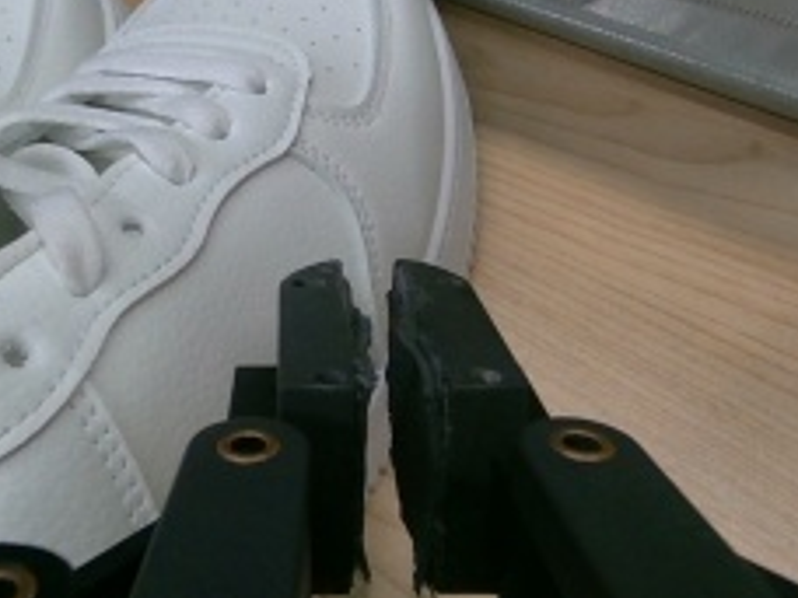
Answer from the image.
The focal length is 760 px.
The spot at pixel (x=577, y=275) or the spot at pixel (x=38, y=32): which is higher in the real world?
The spot at pixel (x=38, y=32) is higher.
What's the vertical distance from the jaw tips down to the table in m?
The drop is 0.08 metres.
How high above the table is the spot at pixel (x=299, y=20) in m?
It's 0.06 metres up.
